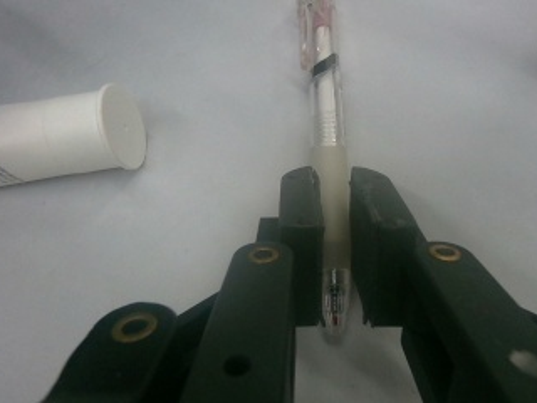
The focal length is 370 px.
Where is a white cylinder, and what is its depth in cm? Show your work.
Location: (29, 141)
Endpoints: (40, 102), (50, 177)
Apparent size = sqrt((50 - 40)^2 + (177 - 102)^2) = 76 px
True size ≈ 2.2 cm
Distance = focal length * true size / apparent size = 370 * 2.2 / 76 = 10.7 cm
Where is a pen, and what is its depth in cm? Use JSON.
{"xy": [333, 190], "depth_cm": 9.8}
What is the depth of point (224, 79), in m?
0.141
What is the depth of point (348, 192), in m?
0.098
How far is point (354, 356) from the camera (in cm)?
9.4
